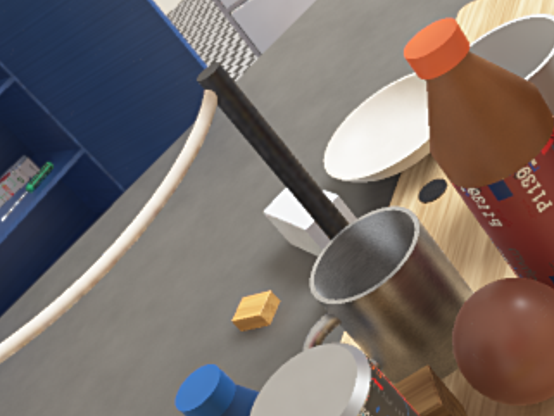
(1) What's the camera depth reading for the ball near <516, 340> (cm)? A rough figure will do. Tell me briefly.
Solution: Around 41 centimeters.
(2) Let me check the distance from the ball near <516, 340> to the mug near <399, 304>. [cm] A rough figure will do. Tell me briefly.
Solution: About 8 centimeters.
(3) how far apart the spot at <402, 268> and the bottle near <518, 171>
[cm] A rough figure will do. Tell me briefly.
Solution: Roughly 9 centimeters.
